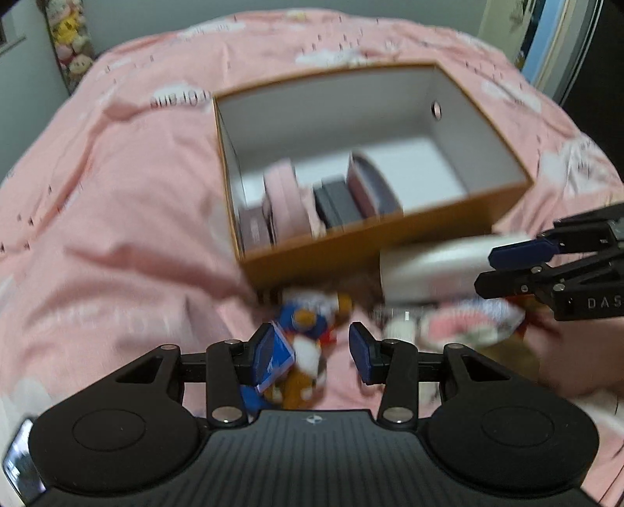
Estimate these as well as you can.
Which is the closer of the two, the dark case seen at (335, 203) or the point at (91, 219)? point at (91, 219)
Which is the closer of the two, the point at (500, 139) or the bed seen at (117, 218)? bed seen at (117, 218)
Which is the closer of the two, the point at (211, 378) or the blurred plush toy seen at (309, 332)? point at (211, 378)
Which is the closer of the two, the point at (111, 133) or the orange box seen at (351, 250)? orange box seen at (351, 250)
